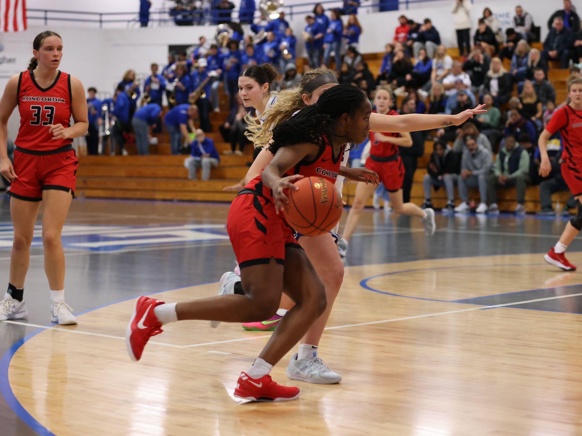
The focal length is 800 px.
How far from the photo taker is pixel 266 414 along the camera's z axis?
363 cm

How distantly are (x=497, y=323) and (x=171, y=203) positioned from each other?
49.5 feet

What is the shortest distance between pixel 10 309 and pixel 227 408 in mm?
2783

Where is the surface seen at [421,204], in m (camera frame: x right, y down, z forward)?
(2.85, -0.29, 17.41)

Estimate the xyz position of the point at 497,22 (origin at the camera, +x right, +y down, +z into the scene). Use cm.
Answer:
(511, -484, 1974)

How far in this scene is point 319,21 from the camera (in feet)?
73.7

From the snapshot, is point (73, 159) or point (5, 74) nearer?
point (73, 159)

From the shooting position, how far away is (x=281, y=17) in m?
23.4

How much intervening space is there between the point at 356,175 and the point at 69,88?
9.08 ft

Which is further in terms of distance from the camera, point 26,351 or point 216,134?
point 216,134

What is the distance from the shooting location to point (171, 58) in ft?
79.8

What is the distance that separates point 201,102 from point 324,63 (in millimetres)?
3602

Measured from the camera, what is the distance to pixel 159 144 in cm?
2373

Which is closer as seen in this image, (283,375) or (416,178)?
(283,375)

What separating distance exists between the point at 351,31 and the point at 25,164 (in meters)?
17.4

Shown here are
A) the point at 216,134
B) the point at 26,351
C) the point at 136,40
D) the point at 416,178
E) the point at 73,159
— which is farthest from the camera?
the point at 136,40

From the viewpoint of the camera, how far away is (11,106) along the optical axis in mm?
5848

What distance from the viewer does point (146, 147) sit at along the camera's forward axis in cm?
2302

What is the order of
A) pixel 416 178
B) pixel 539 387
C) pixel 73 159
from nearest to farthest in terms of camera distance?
pixel 539 387 → pixel 73 159 → pixel 416 178

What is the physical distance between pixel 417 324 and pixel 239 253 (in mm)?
2320

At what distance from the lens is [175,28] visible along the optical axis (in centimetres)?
2785

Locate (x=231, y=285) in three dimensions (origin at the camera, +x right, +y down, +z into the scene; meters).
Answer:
(-0.33, 0.37, 4.37)

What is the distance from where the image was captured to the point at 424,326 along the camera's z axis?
220 inches
